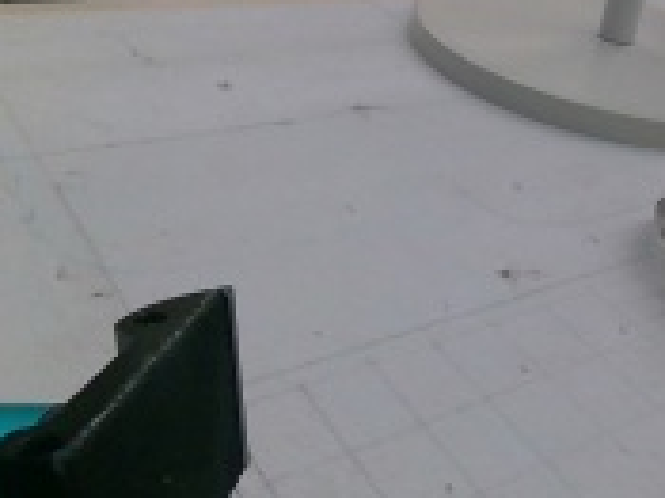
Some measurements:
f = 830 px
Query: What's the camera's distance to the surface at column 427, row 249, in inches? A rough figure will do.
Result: 10 inches.
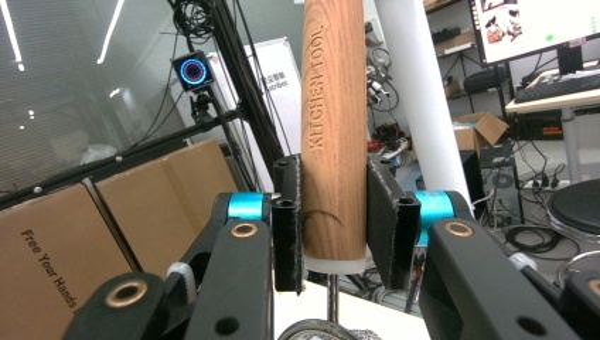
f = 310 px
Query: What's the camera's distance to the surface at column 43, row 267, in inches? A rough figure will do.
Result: 57 inches.
